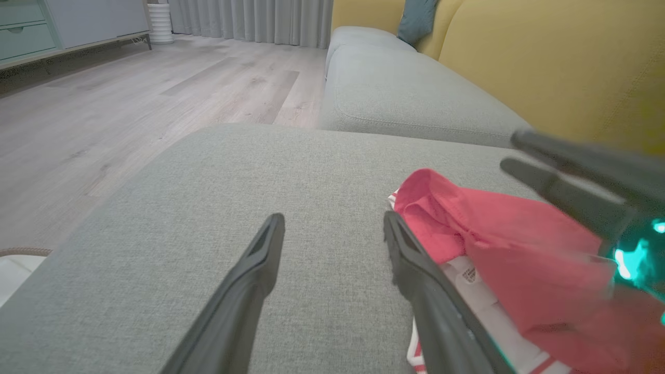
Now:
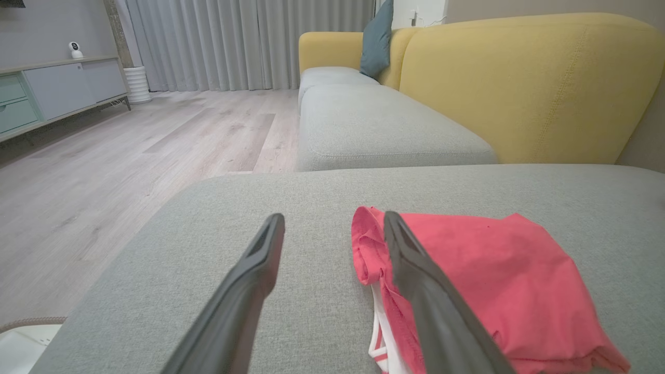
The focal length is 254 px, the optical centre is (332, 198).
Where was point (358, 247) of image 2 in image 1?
hidden
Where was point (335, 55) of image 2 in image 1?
[372, 16]
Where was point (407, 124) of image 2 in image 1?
[449, 96]
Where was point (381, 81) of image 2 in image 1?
[419, 49]
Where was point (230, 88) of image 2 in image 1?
[256, 39]
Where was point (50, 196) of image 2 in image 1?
[62, 127]
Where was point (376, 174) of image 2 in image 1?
[415, 144]
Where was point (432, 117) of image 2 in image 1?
[476, 92]
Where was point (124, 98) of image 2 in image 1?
[146, 37]
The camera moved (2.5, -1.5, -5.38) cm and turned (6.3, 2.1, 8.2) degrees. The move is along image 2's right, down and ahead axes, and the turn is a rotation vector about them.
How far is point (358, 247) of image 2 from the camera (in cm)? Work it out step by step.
In image 1: hidden, so can't triangulate
Estimated depth ≈ 26.5 cm
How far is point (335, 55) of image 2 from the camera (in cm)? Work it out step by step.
In image 1: (372, 16)
Lens distortion: small
Corrected for the turn = (372, 16) rotated by (-6.3, -2.1, -8.2) degrees = (338, 53)
Parallax in x = 338 - 335 = 3 px, too small to triangulate
Estimated depth ≈ 259.9 cm
